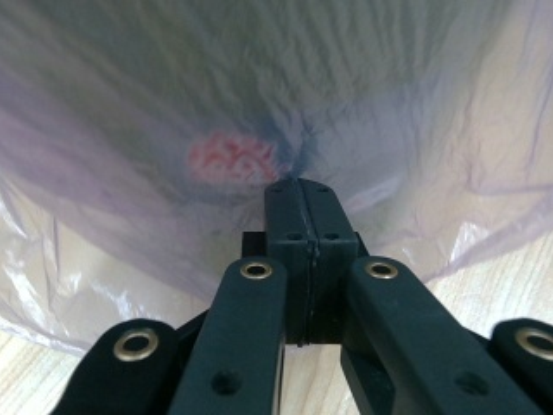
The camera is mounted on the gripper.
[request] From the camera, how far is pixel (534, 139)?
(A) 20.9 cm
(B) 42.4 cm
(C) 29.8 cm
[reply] (A) 20.9 cm
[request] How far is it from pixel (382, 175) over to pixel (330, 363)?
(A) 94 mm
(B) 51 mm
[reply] (A) 94 mm
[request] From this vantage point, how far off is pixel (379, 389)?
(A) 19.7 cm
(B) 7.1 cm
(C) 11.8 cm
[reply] (B) 7.1 cm
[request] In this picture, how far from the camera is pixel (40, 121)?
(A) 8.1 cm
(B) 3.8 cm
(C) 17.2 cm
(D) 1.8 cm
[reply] (C) 17.2 cm
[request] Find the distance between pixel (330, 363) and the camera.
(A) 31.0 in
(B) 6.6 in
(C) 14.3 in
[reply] (B) 6.6 in
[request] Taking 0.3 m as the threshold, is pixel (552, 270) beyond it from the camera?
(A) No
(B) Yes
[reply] (A) No
